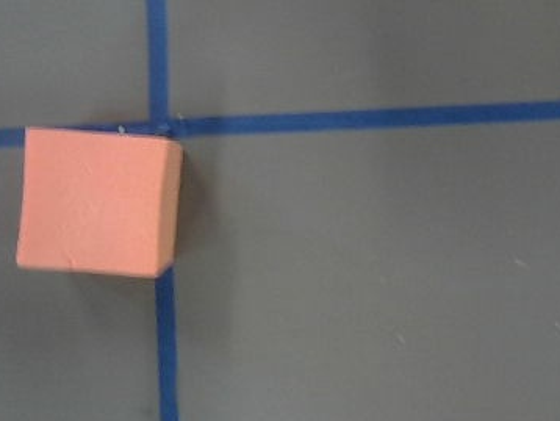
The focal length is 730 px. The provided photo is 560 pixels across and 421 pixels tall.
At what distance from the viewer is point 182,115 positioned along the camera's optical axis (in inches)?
14.40

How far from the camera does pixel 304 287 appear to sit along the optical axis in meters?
0.371

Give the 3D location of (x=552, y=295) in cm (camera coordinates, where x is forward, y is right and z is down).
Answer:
(37.7, 14.0, 4.4)

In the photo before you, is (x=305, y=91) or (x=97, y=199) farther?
(x=305, y=91)

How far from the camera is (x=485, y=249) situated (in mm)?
374

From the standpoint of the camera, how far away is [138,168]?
12.00 inches

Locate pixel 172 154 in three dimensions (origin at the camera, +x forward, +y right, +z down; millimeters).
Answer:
(329, -49, -26)

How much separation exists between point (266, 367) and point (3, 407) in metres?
0.137

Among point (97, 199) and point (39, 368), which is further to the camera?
point (39, 368)

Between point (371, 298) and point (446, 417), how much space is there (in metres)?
0.074

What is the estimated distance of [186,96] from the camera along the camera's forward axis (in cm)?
36.5

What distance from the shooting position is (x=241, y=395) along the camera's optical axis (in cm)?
37.2

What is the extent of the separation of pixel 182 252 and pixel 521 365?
0.605 feet

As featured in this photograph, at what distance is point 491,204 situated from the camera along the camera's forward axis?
37.4 centimetres

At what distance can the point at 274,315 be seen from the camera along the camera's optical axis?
371mm

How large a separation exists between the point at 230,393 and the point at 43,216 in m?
0.136

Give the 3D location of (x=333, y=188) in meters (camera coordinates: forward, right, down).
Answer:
(0.370, 0.027, -0.011)

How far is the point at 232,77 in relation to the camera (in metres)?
0.366

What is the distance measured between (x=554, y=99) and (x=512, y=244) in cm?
7.6

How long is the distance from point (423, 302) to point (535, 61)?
0.134m

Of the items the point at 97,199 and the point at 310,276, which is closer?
the point at 97,199
